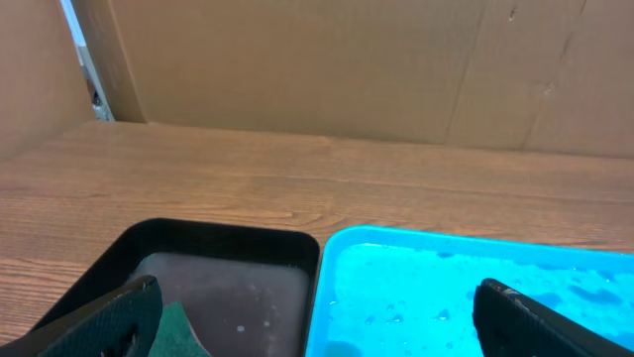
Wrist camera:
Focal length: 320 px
**Question:** Distance, please: fingertips to the green sponge. Answer in a sentence.
**Answer:** That's about 175 mm.

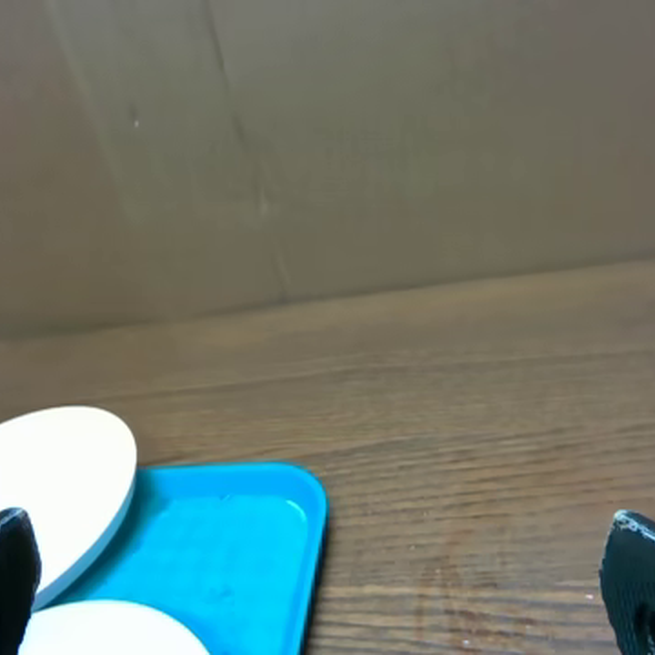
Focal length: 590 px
**Question:** Distance, please: fingertips to the white plate located at (50, 464). Answer in a sentence.
**Answer:** That's about 396 mm.

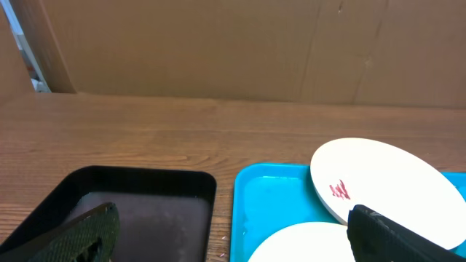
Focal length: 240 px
**Question:** Distance, please: fingertips to the narrow black tray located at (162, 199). Answer in a sentence.
**Answer:** That's about 243 mm.

